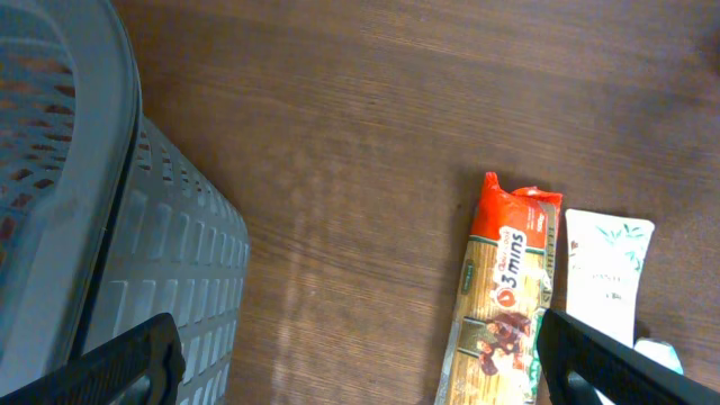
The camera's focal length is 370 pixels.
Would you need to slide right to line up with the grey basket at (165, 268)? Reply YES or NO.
NO.

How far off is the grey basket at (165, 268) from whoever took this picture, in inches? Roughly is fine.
Approx. 7 inches.

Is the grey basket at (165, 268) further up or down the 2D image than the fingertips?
Up.

